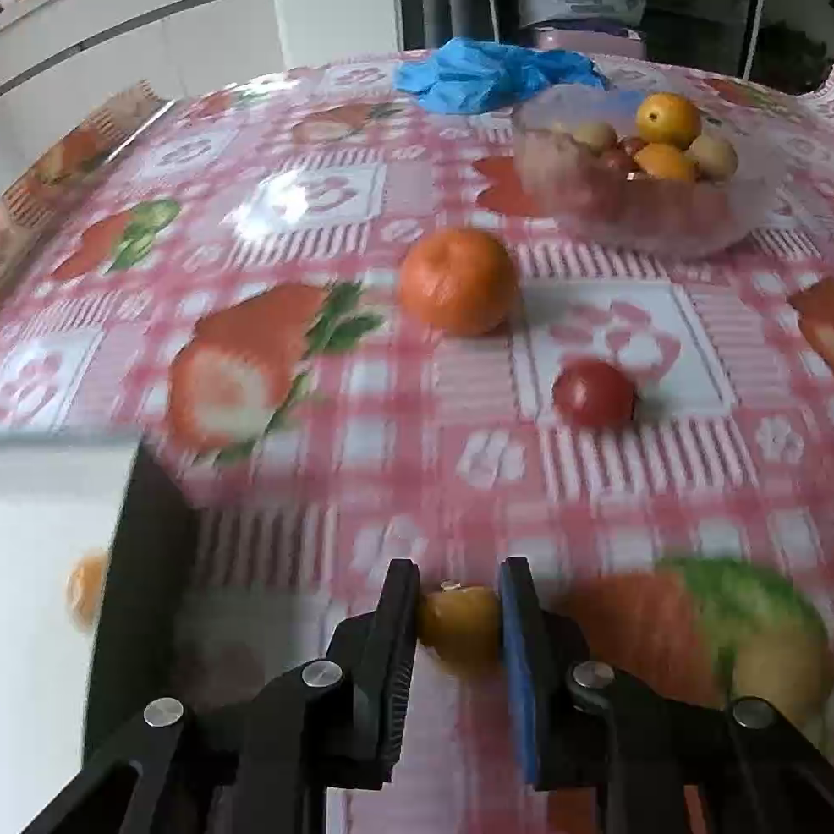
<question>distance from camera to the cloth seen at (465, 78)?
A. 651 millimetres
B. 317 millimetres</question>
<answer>B.</answer>
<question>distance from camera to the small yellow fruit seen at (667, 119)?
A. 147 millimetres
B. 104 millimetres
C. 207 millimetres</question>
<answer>C.</answer>
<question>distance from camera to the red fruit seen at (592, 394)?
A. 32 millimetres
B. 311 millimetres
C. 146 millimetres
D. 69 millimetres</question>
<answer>C.</answer>
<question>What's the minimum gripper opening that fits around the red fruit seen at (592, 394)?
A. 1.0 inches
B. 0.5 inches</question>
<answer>A.</answer>
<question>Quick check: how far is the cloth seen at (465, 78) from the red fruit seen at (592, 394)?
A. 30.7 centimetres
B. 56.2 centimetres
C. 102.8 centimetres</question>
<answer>A.</answer>
